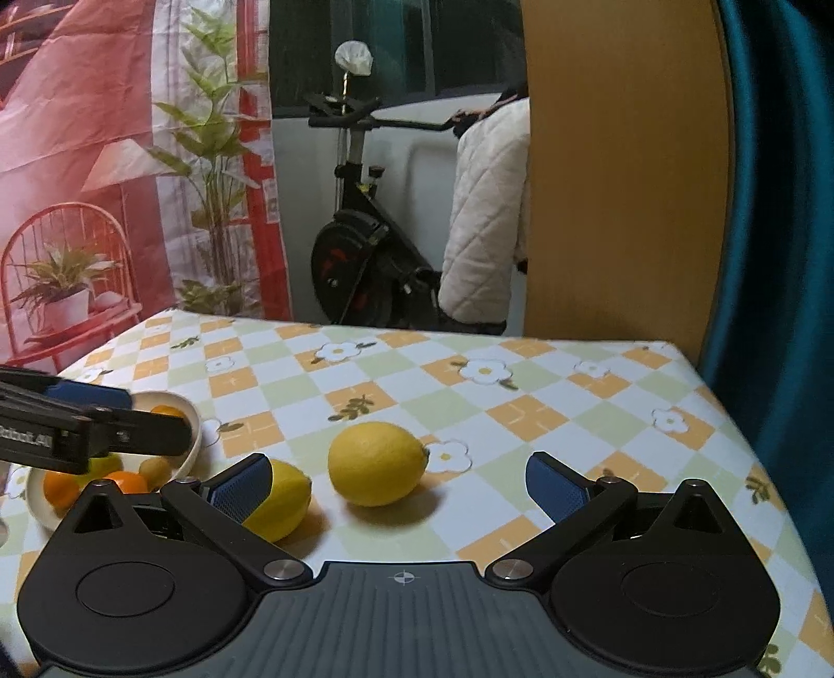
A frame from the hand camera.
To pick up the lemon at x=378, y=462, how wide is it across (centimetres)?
6.3
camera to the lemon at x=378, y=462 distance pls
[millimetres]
230
